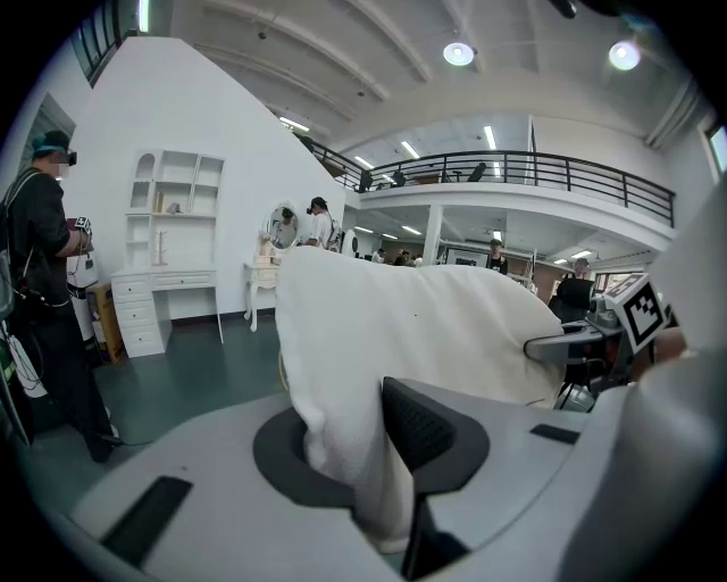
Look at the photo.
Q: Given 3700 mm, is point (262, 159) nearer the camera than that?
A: Yes.
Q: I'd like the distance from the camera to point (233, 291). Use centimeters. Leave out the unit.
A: 185.4
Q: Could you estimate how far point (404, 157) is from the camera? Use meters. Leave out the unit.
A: 5.613
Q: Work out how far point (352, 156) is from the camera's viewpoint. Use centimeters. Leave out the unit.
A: 600.4
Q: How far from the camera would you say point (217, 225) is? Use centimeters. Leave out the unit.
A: 147.9
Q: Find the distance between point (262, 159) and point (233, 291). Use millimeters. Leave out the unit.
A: 1699
